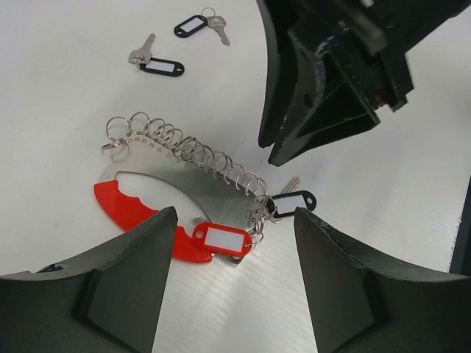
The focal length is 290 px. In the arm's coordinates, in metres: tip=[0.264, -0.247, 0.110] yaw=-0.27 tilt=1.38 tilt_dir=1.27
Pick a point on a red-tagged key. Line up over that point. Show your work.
Red-tagged key: pixel (215, 238)
Spot straight below the gripper: (218, 257)
Error right in the picture: about -0.004 m
Error up in the picture: about 0.013 m
Picture right, in the arm's axes = (cos(yaw), sin(yaw)) = (cos(-0.27), sin(-0.27)) = (0.964, -0.267)
Picture up, in the arm's axes = (-sin(yaw), cos(yaw)) = (0.267, 0.964)
Move = error right * picture right + error up * picture up = -0.004 * (0.964, -0.267) + 0.013 * (0.267, 0.964) = (0.000, 0.014) m
Target = tip + move = (0.264, -0.247) + (0.000, 0.014) = (0.264, -0.233) m
Length of the move = sqrt(0.000^2 + 0.014^2) = 0.014 m
Lined up to begin with (within 0.02 m)? 0.014 < 0.02, so yes
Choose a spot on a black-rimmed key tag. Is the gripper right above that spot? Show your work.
Black-rimmed key tag: pixel (287, 202)
Spot straight below the gripper: (218, 257)
Error right in the picture: about 0.061 m
Error up in the picture: about 0.052 m
Picture right, in the arm's axes = (cos(yaw), sin(yaw)) = (cos(-0.27), sin(-0.27)) = (0.964, -0.267)
Picture up, in the arm's axes = (-sin(yaw), cos(yaw)) = (0.267, 0.964)
Move = error right * picture right + error up * picture up = 0.061 * (0.964, -0.267) + 0.052 * (0.267, 0.964) = (0.073, 0.034) m
Target = tip + move = (0.264, -0.247) + (0.073, 0.034) = (0.337, -0.213) m
Length of the move = sqrt(0.073^2 + 0.034^2) = 0.081 m
Lined up (within 0.02 m)? 0.081 >= 0.02, so no
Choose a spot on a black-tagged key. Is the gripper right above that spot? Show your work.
Black-tagged key: pixel (196, 22)
Spot straight below the gripper: (218, 257)
Error right in the picture: about -0.036 m
Error up in the picture: about 0.285 m
Picture right, in the arm's axes = (cos(yaw), sin(yaw)) = (cos(-0.27), sin(-0.27)) = (0.964, -0.267)
Picture up, in the arm's axes = (-sin(yaw), cos(yaw)) = (0.267, 0.964)
Move = error right * picture right + error up * picture up = -0.036 * (0.964, -0.267) + 0.285 * (0.267, 0.964) = (0.041, 0.284) m
Target = tip + move = (0.264, -0.247) + (0.041, 0.284) = (0.305, 0.037) m
Length of the move = sqrt(0.041^2 + 0.284^2) = 0.287 m
Lined up (within 0.02 m)? 0.287 >= 0.02, so no
